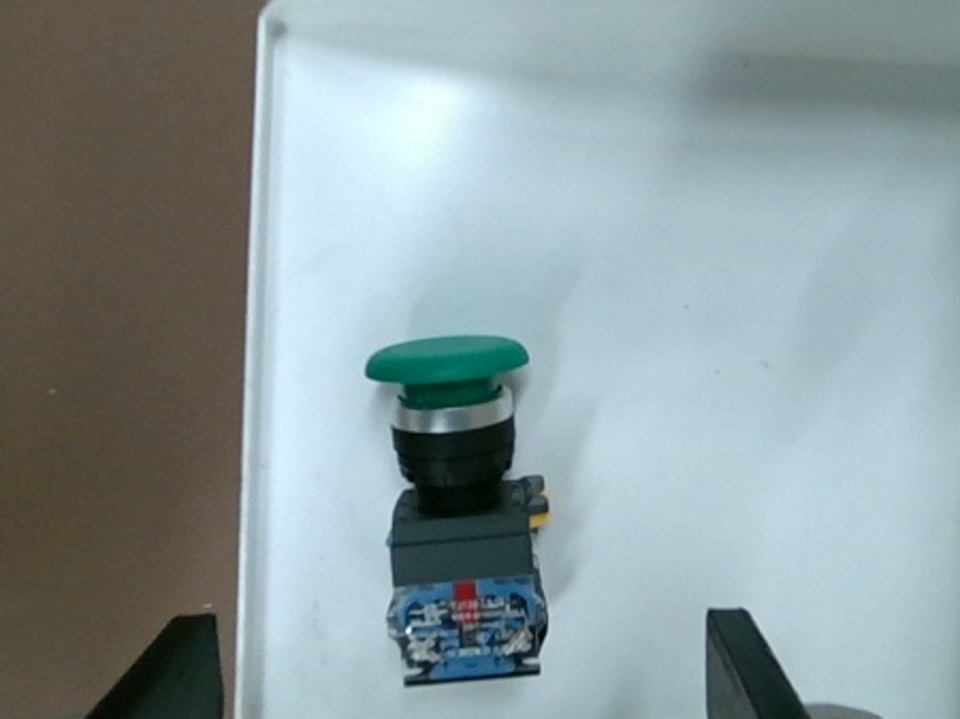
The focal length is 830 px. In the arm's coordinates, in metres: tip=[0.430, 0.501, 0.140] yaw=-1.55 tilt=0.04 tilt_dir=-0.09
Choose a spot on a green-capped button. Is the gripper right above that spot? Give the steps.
Green-capped button: pixel (442, 370)
Going straight down, the gripper lands at: (469, 567)
Error right in the image: about -0.005 m
Error up in the image: about 0.048 m
Image right, in the arm's axes = (cos(yaw), sin(yaw)) = (cos(-1.55), sin(-1.55)) = (0.021, -1.000)
Image up, in the arm's axes = (-sin(yaw), cos(yaw)) = (1.000, 0.021)
Move = error right * image right + error up * image up = -0.005 * (0.021, -1.000) + 0.048 * (1.000, 0.021) = (0.048, 0.006) m
Target = tip + move = (0.430, 0.501) + (0.048, 0.006) = (0.478, 0.507) m
Length of the move = sqrt(0.048^2 + 0.006^2) = 0.048 m
Lined up (within 0.02 m)? 0.048 >= 0.02, so no
